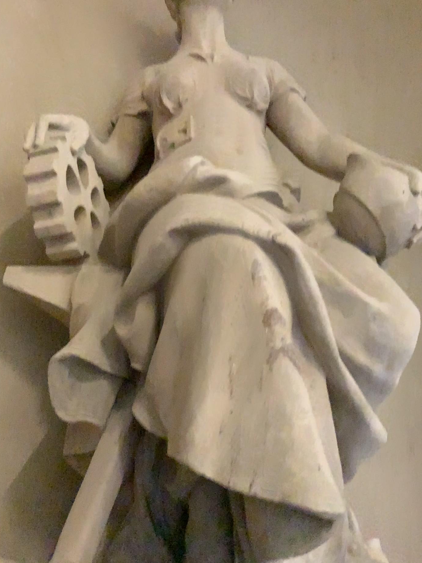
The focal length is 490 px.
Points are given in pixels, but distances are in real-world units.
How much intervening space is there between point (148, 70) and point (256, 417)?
200 centimetres

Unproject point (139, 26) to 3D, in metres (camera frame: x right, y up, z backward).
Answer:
(-0.44, 1.57, -3.00)

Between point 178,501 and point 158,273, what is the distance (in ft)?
2.34

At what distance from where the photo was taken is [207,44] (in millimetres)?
2426

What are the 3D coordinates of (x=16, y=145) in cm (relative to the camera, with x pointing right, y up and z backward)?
(-92, 65, -232)

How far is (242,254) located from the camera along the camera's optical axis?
113cm

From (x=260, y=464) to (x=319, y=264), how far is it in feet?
2.42

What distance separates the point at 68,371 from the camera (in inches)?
57.9

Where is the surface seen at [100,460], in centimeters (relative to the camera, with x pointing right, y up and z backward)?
(-31, -51, -140)

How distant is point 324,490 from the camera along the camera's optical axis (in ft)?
2.90

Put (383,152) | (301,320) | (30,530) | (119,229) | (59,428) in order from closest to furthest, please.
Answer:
(301,320) → (119,229) → (30,530) → (59,428) → (383,152)

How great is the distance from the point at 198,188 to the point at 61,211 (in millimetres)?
494

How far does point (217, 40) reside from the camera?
8.04ft

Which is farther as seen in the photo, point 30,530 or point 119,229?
point 30,530

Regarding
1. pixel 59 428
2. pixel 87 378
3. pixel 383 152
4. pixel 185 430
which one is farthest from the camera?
pixel 383 152

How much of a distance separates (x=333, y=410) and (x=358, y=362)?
17cm

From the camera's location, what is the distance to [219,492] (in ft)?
4.26

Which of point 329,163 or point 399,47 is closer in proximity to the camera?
point 329,163

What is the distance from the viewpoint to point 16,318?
2.09m

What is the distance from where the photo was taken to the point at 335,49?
3287mm

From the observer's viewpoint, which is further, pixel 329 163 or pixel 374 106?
pixel 374 106

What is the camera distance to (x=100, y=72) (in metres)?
2.75

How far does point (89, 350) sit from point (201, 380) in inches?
22.7
